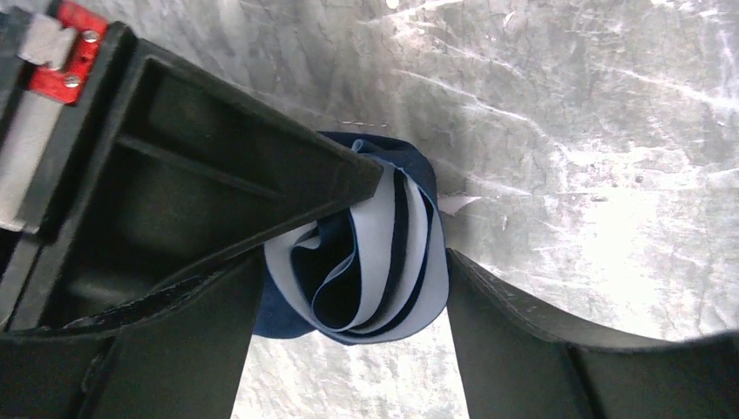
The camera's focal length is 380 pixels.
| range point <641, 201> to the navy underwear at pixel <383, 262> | 106 mm |
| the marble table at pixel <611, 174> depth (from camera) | 147 mm |
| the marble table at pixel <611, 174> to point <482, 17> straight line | 80 mm |
